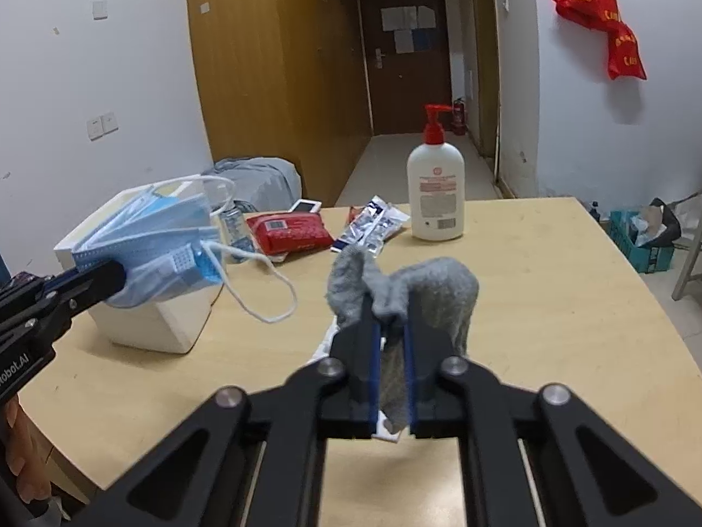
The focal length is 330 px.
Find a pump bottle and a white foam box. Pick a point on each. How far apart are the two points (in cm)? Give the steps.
Pump bottle: at (436, 188), depth: about 45.6 cm
White foam box: at (140, 325), depth: about 29.4 cm
Offset across the image: about 39.5 cm
Depth offset = 45.6 - 29.4 = 16.2 cm
Total distance = sqrt(offset across the image^2 + depth offset^2) = sqrt(39.5^2 + 16.2^2) = 42.7 cm
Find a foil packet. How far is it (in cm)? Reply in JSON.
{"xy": [370, 227], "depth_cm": 51.2}
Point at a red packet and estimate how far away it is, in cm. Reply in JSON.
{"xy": [292, 229], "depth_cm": 47.7}
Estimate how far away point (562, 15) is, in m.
1.17
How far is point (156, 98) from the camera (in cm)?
127.4
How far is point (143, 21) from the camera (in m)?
1.07
